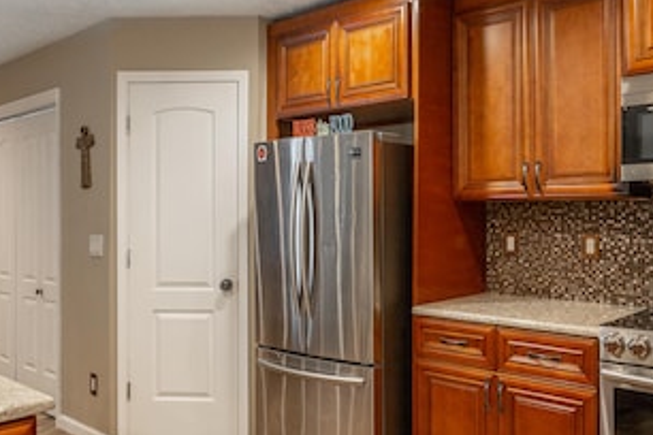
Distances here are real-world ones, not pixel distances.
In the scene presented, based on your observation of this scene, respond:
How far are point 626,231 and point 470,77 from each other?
100cm

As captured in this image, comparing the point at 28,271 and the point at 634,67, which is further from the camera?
the point at 28,271

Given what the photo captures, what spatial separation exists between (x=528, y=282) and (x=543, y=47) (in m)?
1.12

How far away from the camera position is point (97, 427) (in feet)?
12.7

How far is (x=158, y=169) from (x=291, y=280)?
112 cm

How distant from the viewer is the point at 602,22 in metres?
2.73

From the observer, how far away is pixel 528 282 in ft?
10.6

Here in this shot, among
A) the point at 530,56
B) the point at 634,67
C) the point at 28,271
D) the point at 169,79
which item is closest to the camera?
the point at 634,67

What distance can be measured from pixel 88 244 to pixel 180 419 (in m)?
1.13

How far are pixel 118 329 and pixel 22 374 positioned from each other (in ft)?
4.77

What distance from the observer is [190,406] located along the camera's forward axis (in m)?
3.73

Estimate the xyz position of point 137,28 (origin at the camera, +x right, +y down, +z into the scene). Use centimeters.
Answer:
(-103, -104, 375)

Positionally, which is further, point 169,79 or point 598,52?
point 169,79

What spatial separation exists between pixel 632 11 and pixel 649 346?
1252mm

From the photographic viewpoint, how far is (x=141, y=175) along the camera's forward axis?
3.77 meters

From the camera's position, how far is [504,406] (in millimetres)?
2663

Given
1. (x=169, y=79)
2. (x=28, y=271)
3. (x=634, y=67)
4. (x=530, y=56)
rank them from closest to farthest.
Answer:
1. (x=634, y=67)
2. (x=530, y=56)
3. (x=169, y=79)
4. (x=28, y=271)

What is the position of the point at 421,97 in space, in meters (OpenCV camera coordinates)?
(0.44, -0.55, 3.02)

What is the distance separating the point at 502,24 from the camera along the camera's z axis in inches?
120

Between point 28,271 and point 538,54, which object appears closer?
point 538,54

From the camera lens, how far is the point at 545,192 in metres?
2.88

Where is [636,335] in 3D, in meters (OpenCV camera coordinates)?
(1.08, 0.41, 2.29)

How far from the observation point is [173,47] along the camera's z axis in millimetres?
3727
